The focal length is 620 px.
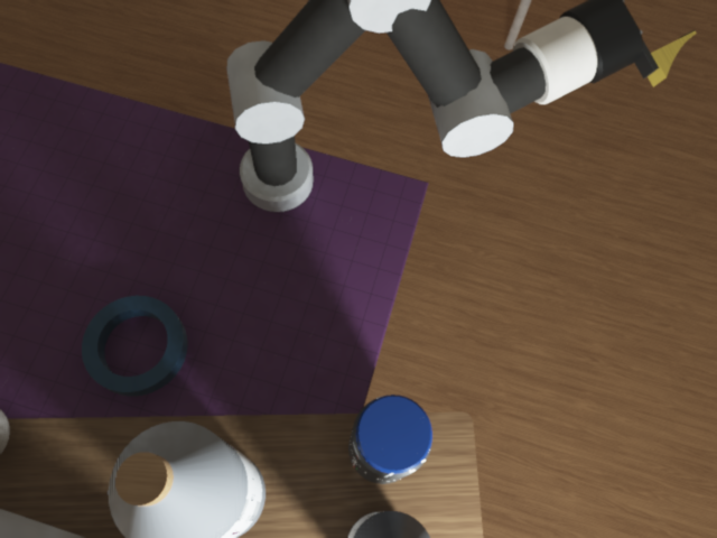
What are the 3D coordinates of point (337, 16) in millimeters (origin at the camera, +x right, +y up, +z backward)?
(-17, 213, -525)

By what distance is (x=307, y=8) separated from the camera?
0.54 meters

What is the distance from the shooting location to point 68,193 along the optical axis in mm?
778

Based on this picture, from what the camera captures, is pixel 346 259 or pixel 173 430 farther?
pixel 346 259

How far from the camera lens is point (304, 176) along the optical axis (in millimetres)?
762

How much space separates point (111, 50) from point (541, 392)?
158.5 centimetres

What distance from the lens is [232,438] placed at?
2.220 feet

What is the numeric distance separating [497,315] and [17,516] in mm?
1236

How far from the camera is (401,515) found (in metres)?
0.52

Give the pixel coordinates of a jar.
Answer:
(390, 438)

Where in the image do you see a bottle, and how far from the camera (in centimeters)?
(184, 485), 39.5 centimeters

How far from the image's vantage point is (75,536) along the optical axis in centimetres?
62.3

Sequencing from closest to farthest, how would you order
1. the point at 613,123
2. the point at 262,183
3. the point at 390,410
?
the point at 390,410, the point at 262,183, the point at 613,123

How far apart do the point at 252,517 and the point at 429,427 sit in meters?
0.19

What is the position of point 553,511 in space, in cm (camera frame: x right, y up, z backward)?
(45.8, -56.8, -146.0)

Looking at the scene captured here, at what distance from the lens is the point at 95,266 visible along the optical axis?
0.74m

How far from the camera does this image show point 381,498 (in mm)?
661

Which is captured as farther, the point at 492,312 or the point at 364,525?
the point at 492,312

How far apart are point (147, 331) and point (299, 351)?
0.581 ft
